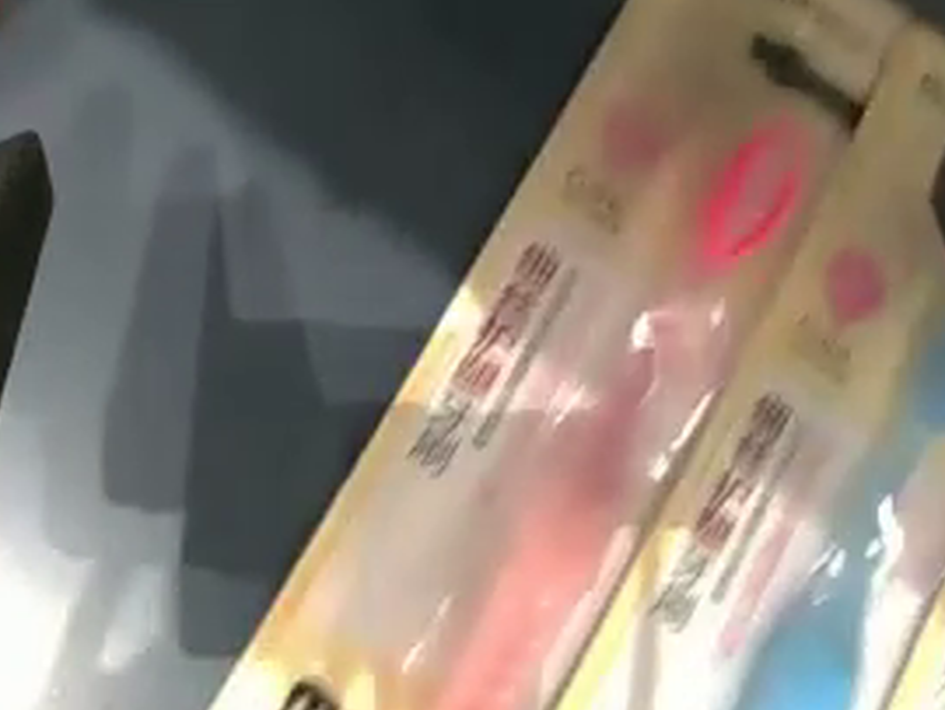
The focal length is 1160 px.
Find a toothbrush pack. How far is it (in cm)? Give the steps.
Location: (407, 662)
Opposite edges: (432, 338), (664, 474)
Size in pixels = √((664 - 432)² + (474 - 338)²) = 269 px
Physical size ≈ 4.5 cm
Distance from the camera = focal length · physical size / size in pixels = 1160 · 4.5 / 269 = 19.4 cm
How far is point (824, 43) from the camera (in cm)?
21.5
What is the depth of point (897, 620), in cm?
19.4
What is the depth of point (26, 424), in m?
0.179
